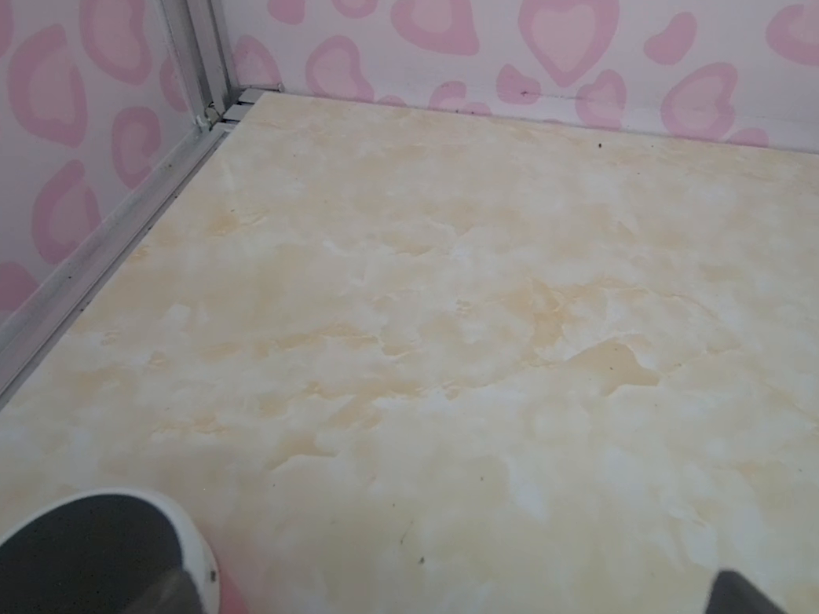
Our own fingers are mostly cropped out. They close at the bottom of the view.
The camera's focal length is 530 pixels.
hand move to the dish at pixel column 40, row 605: Left: 3.8 inches, down: 1.1 inches and forward: 0.8 inches
